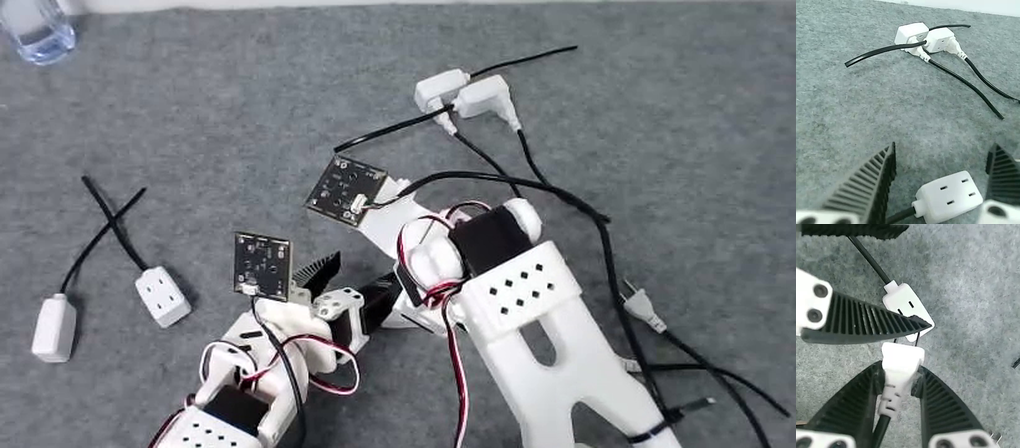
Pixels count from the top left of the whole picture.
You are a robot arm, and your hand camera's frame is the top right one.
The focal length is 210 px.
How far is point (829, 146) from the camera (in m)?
0.189
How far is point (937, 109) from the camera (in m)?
0.254
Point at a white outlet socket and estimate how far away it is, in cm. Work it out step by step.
Pixel: (948, 196)
Endpoints: (915, 211), (975, 185)
Apparent span = sqrt((975 - 915)^2 + (211 - 185)^2) = 65 px
Actual span ≈ 5.6 cm
Distance = focal length * actual span / apparent span = 210 * 5.6 / 65 = 18.1 cm
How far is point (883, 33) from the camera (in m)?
0.327
